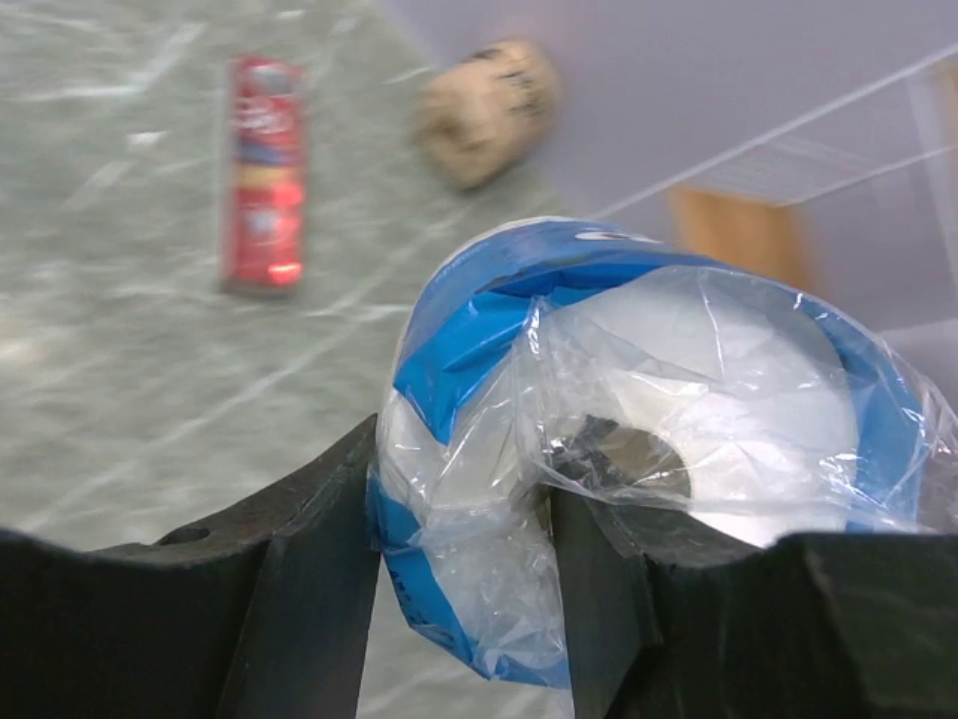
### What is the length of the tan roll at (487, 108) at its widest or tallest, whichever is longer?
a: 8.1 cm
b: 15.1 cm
b

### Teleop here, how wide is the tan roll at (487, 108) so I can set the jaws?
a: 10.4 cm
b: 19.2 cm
a

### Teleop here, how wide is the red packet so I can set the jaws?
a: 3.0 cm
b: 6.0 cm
b

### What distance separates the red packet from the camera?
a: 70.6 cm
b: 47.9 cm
b

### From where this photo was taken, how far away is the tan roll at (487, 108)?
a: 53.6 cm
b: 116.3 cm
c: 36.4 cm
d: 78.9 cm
a

